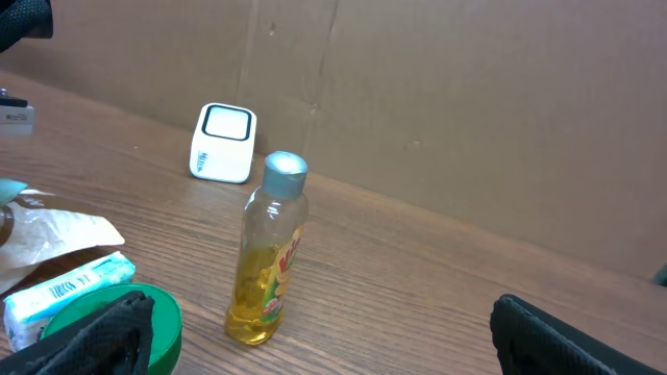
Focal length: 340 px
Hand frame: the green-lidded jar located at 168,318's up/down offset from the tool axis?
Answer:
Down by 7.9 centimetres
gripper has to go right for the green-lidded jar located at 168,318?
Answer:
No
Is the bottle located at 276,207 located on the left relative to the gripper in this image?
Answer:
Yes
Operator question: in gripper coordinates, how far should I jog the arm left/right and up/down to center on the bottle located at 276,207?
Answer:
Left by 3.9 centimetres / down by 4.2 centimetres
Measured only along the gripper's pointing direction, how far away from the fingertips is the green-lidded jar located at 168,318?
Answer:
About 7.2 centimetres
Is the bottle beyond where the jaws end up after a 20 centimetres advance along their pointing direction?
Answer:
No
